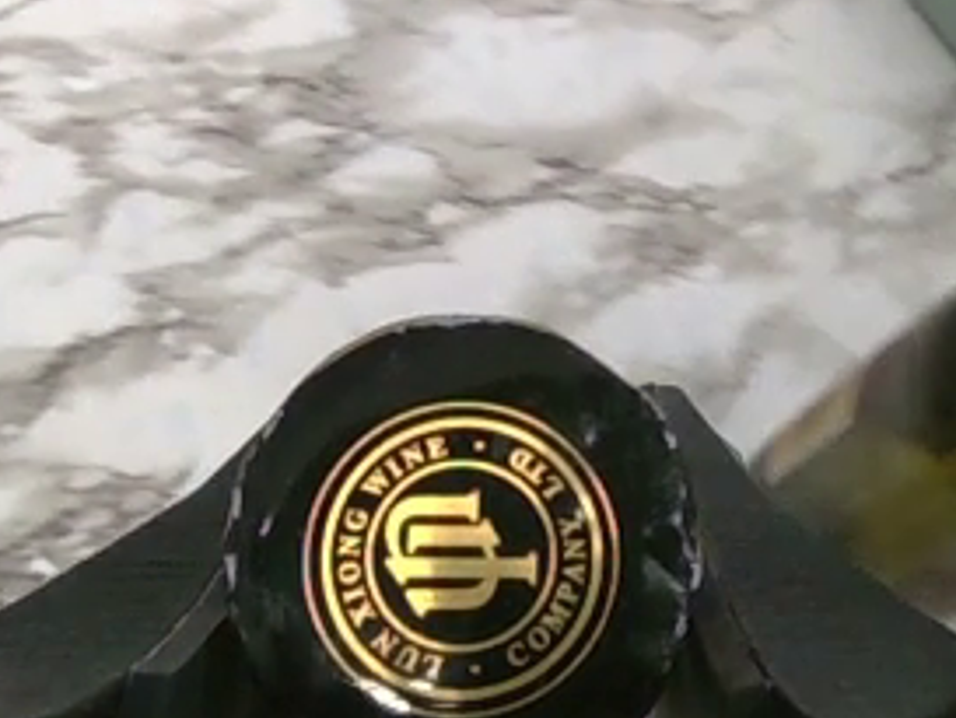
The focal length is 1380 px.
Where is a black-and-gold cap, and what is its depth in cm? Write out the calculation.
Position in the image: (460, 555)
Endpoints: (229, 562), (695, 562)
Size in pixels = 695 - 229 = 466 px
Actual size ≈ 3.0 cm
Distance = focal length · actual size / size in pixels = 1380 · 3.0 / 466 = 8.9 cm
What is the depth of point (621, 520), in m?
0.089
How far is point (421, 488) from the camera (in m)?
0.090
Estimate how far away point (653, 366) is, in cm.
51.8
